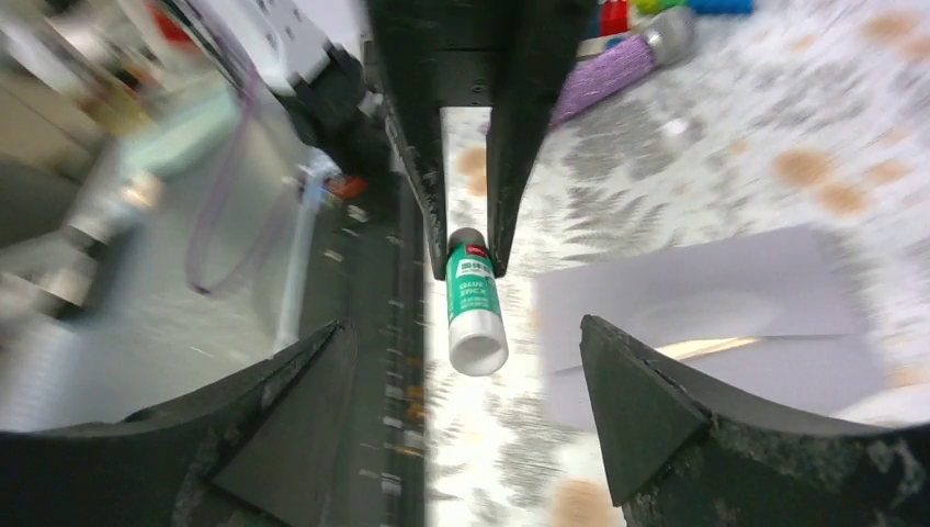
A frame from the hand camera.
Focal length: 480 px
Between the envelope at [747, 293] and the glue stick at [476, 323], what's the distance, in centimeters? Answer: Roughly 28.3 centimeters.
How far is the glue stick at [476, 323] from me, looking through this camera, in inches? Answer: Depth: 6.1 inches.
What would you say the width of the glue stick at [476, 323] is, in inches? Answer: About 0.7 inches.
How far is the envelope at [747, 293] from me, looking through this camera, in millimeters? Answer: Roughly 351 millimeters from the viewpoint.
